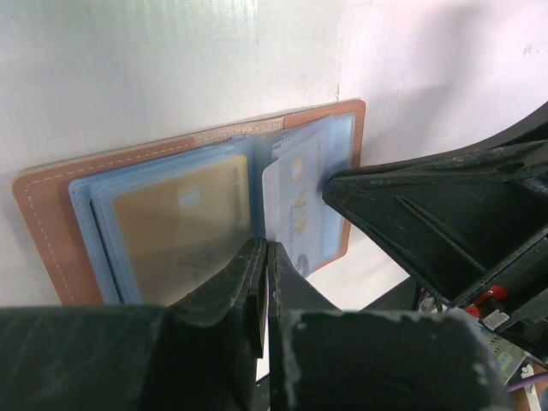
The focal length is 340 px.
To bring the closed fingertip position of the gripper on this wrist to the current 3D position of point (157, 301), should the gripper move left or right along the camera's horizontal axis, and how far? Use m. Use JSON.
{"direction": "left", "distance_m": 0.048}

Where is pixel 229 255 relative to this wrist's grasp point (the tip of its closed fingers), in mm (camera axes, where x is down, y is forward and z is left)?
(6, 13, 19)

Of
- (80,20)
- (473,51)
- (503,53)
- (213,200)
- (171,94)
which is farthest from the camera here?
(503,53)

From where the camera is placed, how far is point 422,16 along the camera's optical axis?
183 millimetres

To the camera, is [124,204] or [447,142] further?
[447,142]

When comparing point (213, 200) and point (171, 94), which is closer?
point (171, 94)

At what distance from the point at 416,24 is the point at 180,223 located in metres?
0.165

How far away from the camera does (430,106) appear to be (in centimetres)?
22.5

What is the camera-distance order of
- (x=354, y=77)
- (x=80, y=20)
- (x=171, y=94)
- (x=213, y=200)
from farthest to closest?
(x=354, y=77) → (x=213, y=200) → (x=171, y=94) → (x=80, y=20)

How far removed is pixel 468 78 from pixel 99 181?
0.252 m

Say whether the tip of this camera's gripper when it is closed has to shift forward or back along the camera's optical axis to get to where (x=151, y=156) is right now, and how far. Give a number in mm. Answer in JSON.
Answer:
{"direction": "back", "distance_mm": 30}

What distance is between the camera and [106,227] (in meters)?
0.119

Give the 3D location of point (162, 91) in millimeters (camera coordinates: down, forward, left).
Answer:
(-41, 115, 40)

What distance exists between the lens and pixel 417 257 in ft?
0.512

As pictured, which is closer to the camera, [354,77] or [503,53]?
[354,77]

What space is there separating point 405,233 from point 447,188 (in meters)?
0.027

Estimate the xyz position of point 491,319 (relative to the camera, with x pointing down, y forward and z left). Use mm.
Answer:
(49, 147, -95)

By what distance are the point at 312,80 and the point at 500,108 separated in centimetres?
23.4

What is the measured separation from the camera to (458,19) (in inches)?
8.00

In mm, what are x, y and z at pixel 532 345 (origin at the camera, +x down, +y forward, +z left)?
(133, 323, -248)

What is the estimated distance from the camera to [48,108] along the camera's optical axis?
9.7 centimetres

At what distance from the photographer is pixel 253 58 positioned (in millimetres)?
131

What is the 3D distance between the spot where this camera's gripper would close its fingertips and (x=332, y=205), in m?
0.044

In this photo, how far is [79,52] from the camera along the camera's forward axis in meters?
0.096

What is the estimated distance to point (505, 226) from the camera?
137 millimetres

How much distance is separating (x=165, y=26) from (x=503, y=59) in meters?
0.271

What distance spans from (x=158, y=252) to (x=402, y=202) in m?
0.109
